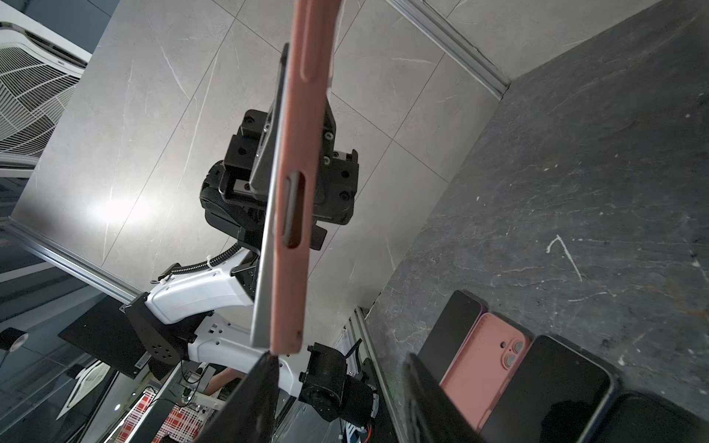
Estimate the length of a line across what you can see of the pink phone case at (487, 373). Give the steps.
True size ≈ 7.1 cm
Opposite edges: (456, 355), (506, 385)
Apparent size = √((506 - 456)² + (385 - 355)²) = 58 px
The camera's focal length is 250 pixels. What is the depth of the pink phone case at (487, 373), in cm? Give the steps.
Depth = focal length × true size / apparent size = 250 × 7.1 / 58 = 30.6 cm
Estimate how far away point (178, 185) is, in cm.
67.2
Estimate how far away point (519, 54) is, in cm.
60.2
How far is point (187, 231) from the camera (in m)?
0.689
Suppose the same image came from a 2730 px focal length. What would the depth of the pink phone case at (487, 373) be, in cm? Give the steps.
Depth = focal length × true size / apparent size = 2730 × 7.1 / 58 = 334.2 cm
